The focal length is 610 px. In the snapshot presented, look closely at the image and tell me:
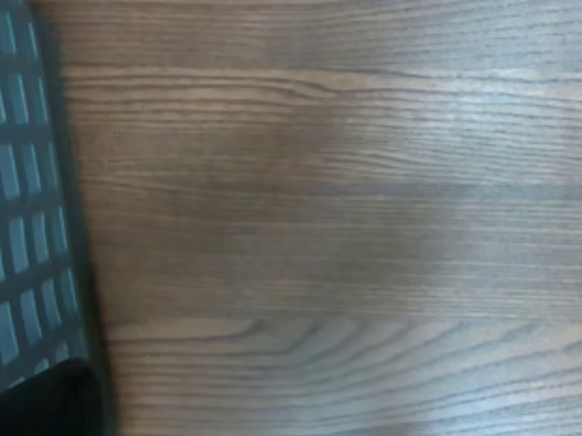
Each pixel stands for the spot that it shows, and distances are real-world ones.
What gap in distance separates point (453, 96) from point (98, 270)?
0.259 metres

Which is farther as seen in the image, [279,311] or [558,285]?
[279,311]

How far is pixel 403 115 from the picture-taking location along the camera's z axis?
0.379m

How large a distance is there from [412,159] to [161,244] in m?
0.173

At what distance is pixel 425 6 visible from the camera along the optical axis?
366mm

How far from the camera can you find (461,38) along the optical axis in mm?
365

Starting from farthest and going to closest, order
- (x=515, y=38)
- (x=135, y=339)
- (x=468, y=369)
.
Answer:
(x=135, y=339) → (x=468, y=369) → (x=515, y=38)

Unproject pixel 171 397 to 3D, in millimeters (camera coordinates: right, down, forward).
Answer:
(-77, 119, 437)

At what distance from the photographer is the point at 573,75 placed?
35.4cm

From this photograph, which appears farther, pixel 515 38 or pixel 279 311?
pixel 279 311

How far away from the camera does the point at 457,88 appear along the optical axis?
14.55 inches

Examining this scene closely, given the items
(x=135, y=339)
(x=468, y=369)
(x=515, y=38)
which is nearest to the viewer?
(x=515, y=38)

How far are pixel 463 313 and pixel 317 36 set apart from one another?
0.663 feet

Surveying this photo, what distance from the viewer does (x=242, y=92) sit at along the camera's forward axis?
397mm

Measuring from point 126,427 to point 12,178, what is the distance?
0.198 metres

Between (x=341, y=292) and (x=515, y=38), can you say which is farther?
(x=341, y=292)

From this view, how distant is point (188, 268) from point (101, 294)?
0.198 ft

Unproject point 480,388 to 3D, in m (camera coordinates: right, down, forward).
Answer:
(0.126, 0.114, 0.396)

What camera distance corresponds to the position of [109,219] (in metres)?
0.426

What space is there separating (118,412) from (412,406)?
0.649ft

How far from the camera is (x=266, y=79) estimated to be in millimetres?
392

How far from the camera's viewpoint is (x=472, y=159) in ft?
1.228

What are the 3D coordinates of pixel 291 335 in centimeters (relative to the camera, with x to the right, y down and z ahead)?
(0.2, 7.7, 41.5)
